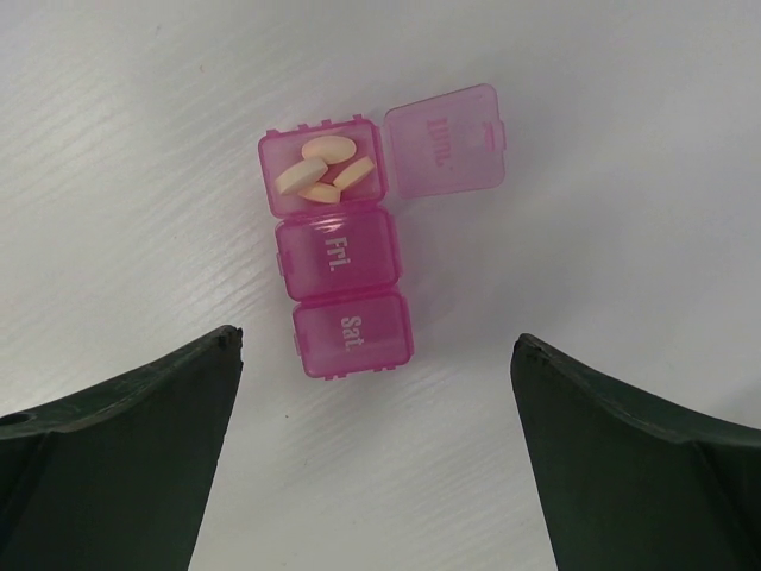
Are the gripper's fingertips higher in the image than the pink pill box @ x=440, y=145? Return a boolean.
False
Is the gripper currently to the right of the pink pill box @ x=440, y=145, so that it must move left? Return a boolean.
False
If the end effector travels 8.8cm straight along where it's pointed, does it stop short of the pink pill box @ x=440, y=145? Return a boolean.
False
